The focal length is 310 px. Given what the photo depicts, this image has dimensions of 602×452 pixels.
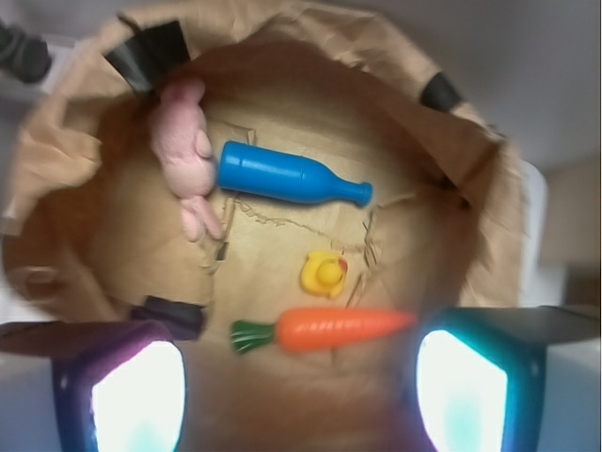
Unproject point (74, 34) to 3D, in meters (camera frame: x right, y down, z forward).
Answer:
(-0.182, -0.169, 0.246)

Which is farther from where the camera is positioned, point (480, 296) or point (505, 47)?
point (505, 47)

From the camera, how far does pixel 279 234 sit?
23.6 cm

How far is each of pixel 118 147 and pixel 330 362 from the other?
0.224 meters

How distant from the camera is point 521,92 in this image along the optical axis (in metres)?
0.186

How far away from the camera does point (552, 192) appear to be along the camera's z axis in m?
0.233

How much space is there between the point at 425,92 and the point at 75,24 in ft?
0.922

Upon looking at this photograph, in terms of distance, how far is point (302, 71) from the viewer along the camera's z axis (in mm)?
198

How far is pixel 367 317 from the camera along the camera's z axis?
21.1 centimetres

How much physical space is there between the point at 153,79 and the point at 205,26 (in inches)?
1.44

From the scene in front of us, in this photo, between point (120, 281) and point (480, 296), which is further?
point (120, 281)

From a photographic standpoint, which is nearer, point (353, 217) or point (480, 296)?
point (480, 296)

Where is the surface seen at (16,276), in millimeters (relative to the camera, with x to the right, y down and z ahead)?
(-115, 20, 124)

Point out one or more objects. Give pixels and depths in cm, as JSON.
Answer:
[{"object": "yellow duck", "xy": [324, 274], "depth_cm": 21.2}, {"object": "orange carrot", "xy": [324, 330], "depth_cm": 20.9}]

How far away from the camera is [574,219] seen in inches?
8.14

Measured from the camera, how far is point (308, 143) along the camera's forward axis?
239mm

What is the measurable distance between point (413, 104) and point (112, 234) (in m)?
0.219

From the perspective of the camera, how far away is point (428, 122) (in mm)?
172
